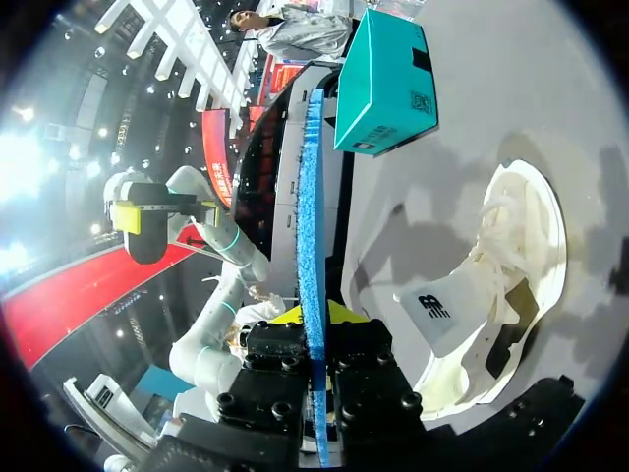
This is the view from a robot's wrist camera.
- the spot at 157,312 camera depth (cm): 377
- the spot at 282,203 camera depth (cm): 262
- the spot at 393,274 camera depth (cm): 48
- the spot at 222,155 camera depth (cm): 444
